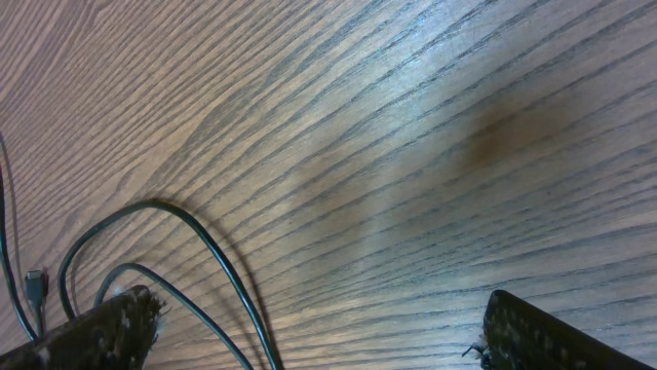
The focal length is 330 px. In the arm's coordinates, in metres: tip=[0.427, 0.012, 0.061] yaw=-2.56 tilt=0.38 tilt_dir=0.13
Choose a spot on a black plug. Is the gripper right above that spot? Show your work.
Black plug: at (35, 279)
Where the gripper would land: (375, 222)
Gap right in the picture ~ -0.285 m
Gap up in the picture ~ -0.091 m
Picture right, in the arm's axes = (cos(yaw), sin(yaw)) = (cos(-2.56), sin(-2.56)) = (-0.836, -0.549)
Picture up, in the arm's axes = (-sin(yaw), cos(yaw)) = (0.549, -0.836)
Move = gap right * picture right + gap up * picture up = -0.285 * (-0.836, -0.549) + (-0.091) * (0.549, -0.836) = (0.188, 0.233) m
Target = tip + move = (0.427, 0.012) + (0.188, 0.233) = (0.615, 0.245) m
Distance to move = sqrt(0.188**2 + 0.233**2) = 0.299 m
Lined up (within 0.02 m)? 0.299 >= 0.02, so no
